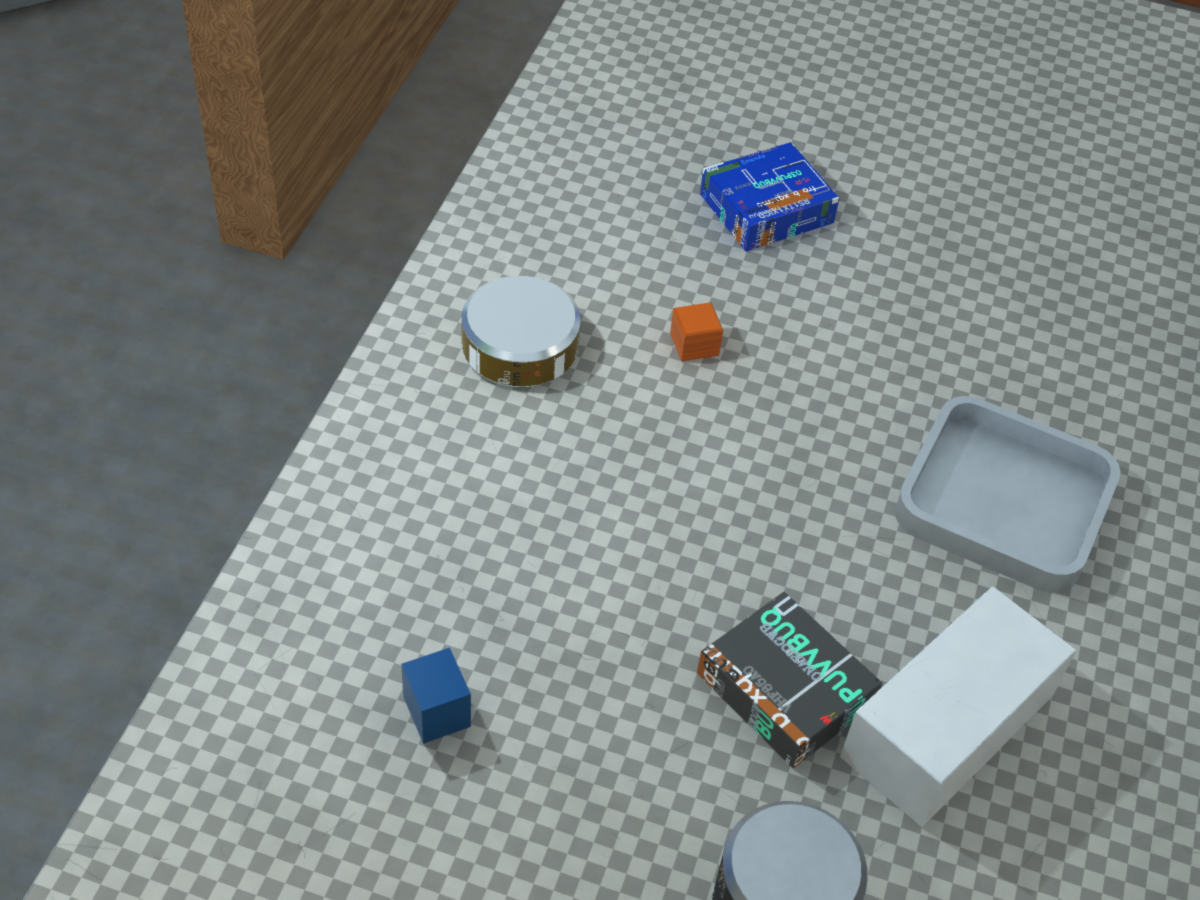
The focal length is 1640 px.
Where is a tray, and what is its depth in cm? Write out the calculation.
Pixel: (1008, 493)
Endpoints: (918, 454), (1098, 530)
Apparent size = sqrt((1098 - 918)^2 + (530 - 454)^2) = 195 px
Physical size ≈ 12.8 cm
Distance = focal length * physical size / apparent size = 1640 * 12.8 / 195 = 107.7 cm
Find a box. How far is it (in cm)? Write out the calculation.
Pixel: (956, 705)
Endpoints: (873, 785), (1037, 621)
Apparent size = sqrt((1037 - 873)^2 + (785 - 621)^2) = 232 px
Physical size ≈ 14.3 cm
Distance = focal length * physical size / apparent size = 1640 * 14.3 / 232 = 101.1 cm
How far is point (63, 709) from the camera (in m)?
1.808
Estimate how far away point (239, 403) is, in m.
2.103
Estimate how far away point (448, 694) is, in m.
0.966
